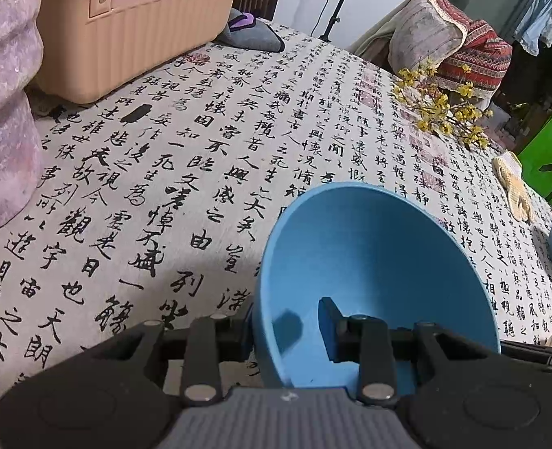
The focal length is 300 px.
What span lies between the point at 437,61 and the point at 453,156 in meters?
0.573

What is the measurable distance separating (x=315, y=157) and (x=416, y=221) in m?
0.175

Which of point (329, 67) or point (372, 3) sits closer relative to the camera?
point (329, 67)

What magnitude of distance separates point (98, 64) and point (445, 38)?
3.369 feet

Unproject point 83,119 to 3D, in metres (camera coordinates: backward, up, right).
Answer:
(-0.264, 0.112, -0.207)

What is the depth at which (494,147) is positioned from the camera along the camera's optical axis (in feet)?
2.008

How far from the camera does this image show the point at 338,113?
0.412 meters

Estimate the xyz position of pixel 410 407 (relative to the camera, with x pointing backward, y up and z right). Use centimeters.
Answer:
(-5.1, -3.8, 2.8)

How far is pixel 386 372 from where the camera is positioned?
6.7cm

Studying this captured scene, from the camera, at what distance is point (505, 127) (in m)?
2.999

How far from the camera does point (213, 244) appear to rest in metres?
0.229

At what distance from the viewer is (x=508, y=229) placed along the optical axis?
0.397m

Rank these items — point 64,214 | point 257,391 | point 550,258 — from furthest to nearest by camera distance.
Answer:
point 550,258 > point 64,214 > point 257,391

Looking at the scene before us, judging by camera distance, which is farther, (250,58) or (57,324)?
(250,58)

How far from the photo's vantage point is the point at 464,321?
0.156 metres

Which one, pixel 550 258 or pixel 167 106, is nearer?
pixel 167 106

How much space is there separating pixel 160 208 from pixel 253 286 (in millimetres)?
96

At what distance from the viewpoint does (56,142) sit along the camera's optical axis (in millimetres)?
234

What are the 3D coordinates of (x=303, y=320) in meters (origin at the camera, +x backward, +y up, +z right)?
(-0.172, -0.056, 0.016)

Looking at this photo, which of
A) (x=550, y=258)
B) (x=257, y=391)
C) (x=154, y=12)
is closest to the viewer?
(x=257, y=391)

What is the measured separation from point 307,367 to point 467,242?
0.292 metres

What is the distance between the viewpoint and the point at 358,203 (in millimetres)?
174

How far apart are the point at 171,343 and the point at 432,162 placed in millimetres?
453
